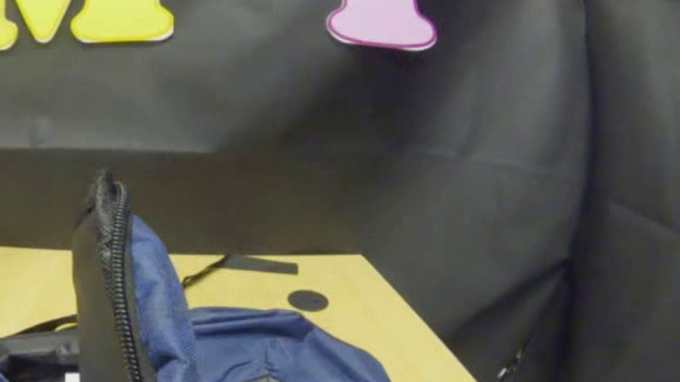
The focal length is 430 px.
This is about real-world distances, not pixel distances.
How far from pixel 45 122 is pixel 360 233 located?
521 mm

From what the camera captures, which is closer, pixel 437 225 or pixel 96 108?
pixel 96 108

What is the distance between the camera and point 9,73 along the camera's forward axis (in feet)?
1.514

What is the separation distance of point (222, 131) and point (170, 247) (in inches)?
8.59

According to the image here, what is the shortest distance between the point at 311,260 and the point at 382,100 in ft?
0.986

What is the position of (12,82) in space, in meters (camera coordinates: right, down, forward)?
(-0.447, -0.203, 0.465)

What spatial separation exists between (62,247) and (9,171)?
0.528ft

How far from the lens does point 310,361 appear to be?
0.353 meters

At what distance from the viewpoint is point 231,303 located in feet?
1.653

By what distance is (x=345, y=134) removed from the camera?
2.042 ft

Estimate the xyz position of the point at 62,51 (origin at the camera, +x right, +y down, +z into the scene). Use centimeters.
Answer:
(-36.5, -24.5, 48.4)

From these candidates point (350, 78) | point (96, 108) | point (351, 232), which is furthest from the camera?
point (351, 232)

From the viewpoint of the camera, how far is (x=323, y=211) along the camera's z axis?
2.175 ft

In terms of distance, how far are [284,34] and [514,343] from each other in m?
0.800

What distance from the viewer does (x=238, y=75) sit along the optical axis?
554 millimetres

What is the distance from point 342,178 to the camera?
64.8 centimetres

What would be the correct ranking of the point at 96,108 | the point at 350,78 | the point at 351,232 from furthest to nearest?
the point at 351,232 → the point at 350,78 → the point at 96,108

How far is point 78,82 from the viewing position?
1.628 ft

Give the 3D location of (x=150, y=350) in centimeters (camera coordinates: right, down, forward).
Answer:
(-5.6, 5.7, 11.4)

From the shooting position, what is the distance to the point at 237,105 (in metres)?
0.562

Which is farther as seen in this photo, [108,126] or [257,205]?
[257,205]

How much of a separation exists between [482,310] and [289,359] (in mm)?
548

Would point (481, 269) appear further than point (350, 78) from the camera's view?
Yes
